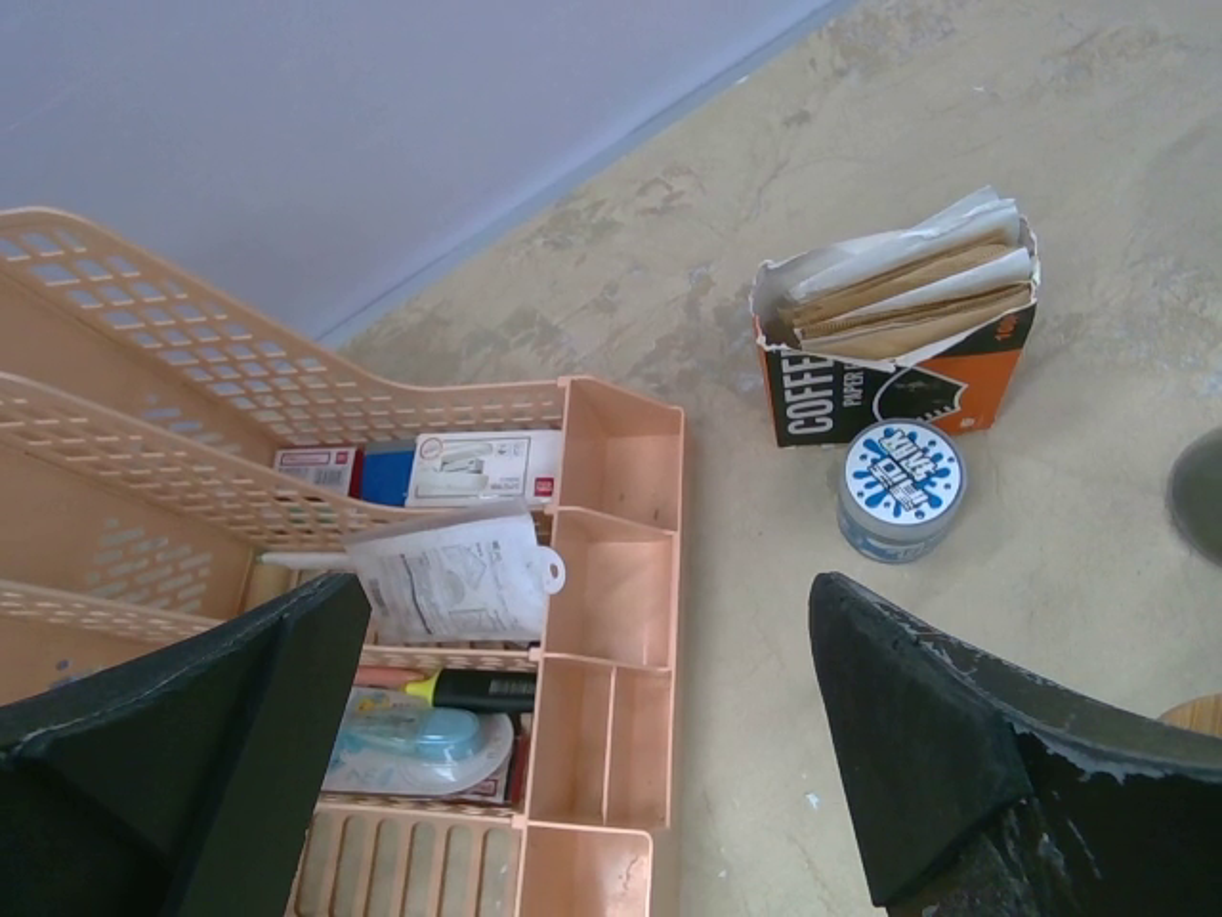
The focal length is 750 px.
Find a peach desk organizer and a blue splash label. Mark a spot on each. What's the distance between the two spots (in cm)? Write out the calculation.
Peach desk organizer: pixel (149, 392), depth ≈ 45.4 cm
Blue splash label: pixel (902, 469), depth ≈ 39.9 cm
Gap across the image ≈ 44.5 cm
Depth gap = 45.4 - 39.9 = 5.5 cm
Total distance = √(gap across the image² + depth gap²) = √(44.5² + 5.5²) = 44.8 cm
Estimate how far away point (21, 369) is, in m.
0.381
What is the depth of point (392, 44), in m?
0.495
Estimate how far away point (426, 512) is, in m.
0.434
